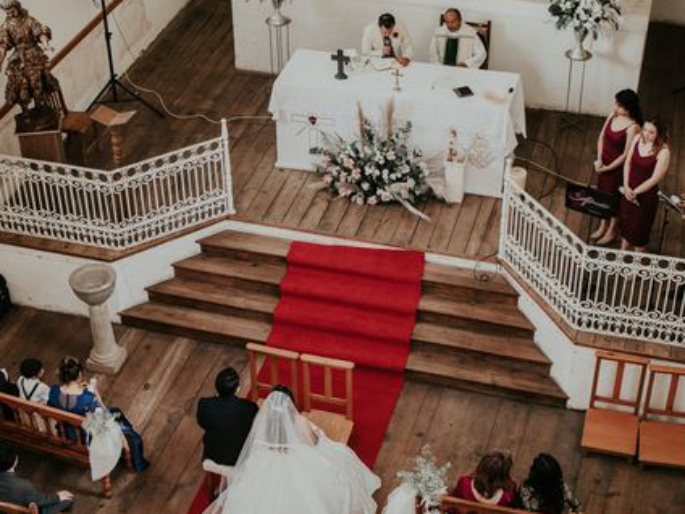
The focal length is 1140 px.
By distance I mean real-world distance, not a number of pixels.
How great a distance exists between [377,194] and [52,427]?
12.5 ft

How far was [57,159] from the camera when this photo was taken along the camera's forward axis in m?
10.9

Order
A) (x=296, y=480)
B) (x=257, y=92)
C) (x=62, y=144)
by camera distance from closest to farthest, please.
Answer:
(x=296, y=480)
(x=62, y=144)
(x=257, y=92)

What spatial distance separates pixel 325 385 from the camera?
9285 mm

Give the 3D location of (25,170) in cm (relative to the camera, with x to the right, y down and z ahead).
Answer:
(-282, -77, 1011)

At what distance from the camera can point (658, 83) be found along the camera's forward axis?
12942 millimetres

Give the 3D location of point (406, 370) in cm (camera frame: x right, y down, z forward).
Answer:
(56, 99, 992)

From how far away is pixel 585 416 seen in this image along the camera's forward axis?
31.2 ft

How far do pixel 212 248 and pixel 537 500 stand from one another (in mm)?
4222

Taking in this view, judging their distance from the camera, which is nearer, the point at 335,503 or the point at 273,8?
the point at 335,503

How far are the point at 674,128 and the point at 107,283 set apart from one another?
622cm

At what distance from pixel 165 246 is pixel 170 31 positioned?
437 cm

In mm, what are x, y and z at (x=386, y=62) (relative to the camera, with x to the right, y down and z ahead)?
(448, -1962, 11471)

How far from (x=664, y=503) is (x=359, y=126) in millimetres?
4560

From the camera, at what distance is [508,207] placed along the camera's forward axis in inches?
389

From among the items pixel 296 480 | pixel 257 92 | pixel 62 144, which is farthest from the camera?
pixel 257 92

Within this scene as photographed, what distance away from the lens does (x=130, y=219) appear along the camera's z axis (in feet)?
34.6

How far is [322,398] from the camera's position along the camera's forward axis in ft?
31.0

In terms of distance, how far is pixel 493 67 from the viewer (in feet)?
40.3

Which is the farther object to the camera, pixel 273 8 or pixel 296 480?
pixel 273 8

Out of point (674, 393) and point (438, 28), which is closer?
point (674, 393)

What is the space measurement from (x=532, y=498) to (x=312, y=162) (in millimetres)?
4654

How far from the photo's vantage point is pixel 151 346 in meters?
10.4
